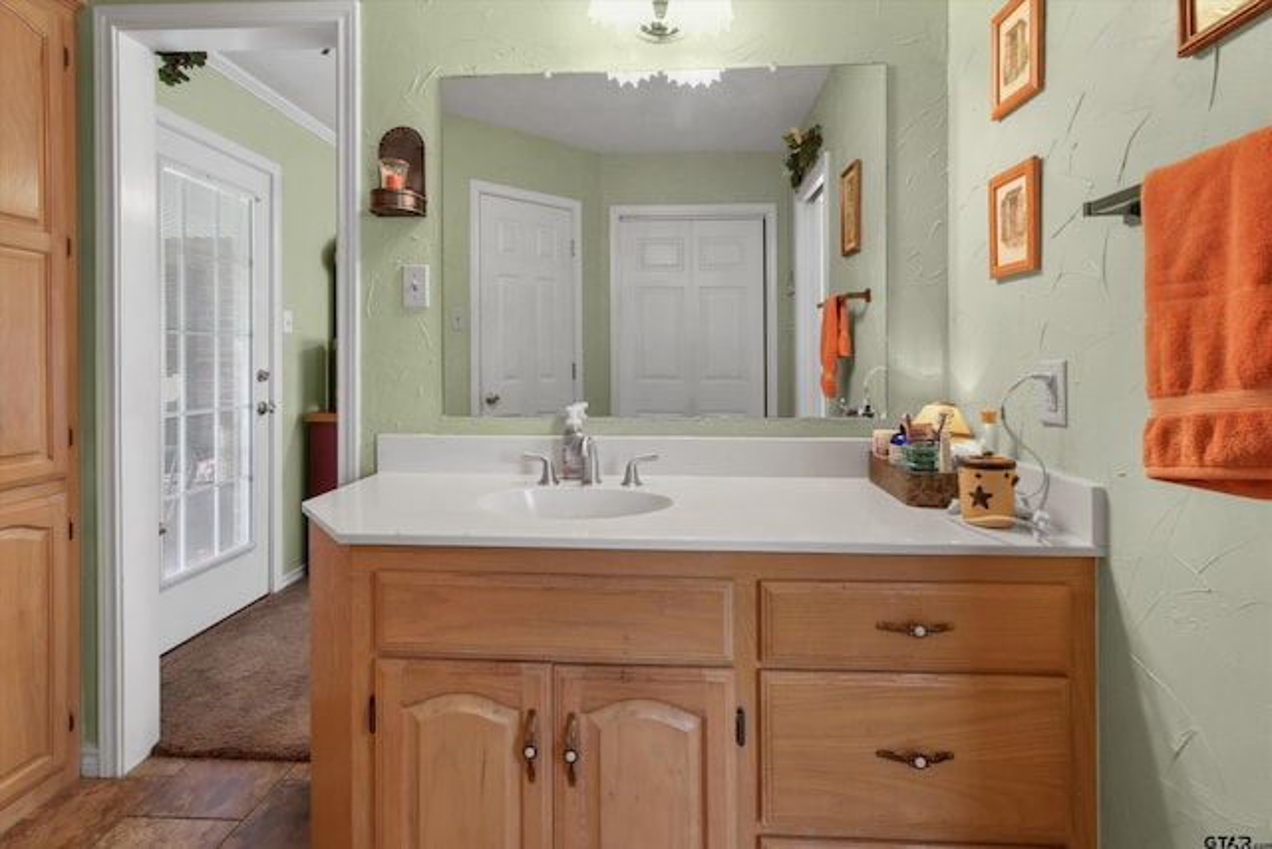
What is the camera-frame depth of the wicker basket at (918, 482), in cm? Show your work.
Edges: (868, 475), (957, 493)
Physical size across the view ~ 18.7 cm
Size in pixels = sqrt((957 - 868)**2 + (493 - 475)**2) = 91 px
Focal length ~ 770 px
Distance = focal length * physical size / size in pixels = 770 * 18.7 / 91 = 158.2 cm
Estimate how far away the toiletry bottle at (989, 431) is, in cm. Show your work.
Edges: (989, 408), (989, 453)
Physical size across the view ~ 9.5 cm
Size in pixels = 453 - 408 = 45 px
Distance = focal length * physical size / size in pixels = 770 * 9.5 / 45 = 162.6 cm
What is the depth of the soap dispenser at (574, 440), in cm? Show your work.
Edges: (577, 402), (571, 479)
Physical size across the view ~ 19.5 cm
Size in pixels = sqrt((577 - 571)**2 + (479 - 402)**2) = 77 px
Distance = focal length * physical size / size in pixels = 770 * 19.5 / 77 = 195.0 cm
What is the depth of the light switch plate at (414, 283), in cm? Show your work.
Edges: (416, 264), (416, 309)
Physical size across the view ~ 11.7 cm
Size in pixels = 309 - 264 = 45 px
Distance = focal length * physical size / size in pixels = 770 * 11.7 / 45 = 200.2 cm
